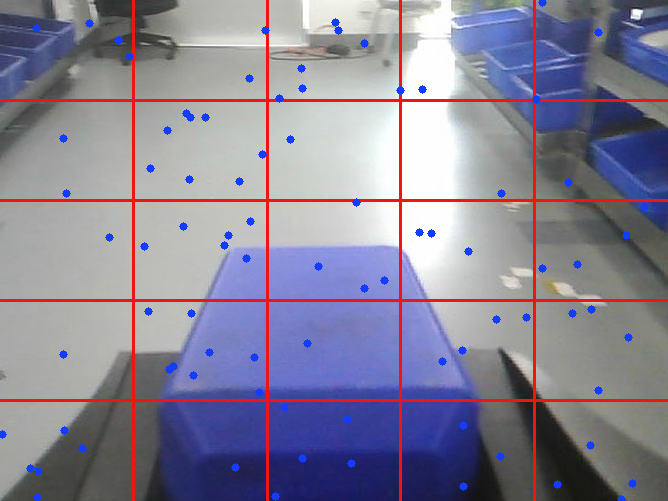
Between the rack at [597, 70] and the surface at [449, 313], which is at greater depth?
Looks like the rack at [597, 70].
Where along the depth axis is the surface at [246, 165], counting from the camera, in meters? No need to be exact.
Looks like 2.7 m.
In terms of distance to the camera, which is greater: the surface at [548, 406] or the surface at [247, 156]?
The surface at [247, 156] is the more distant one.
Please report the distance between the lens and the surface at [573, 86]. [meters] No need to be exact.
2.7 m from the camera.
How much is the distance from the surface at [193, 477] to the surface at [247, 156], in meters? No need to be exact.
Just about 2.8 m.
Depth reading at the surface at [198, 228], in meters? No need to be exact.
Around 2.2 m.
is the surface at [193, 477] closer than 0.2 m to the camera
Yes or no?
yes
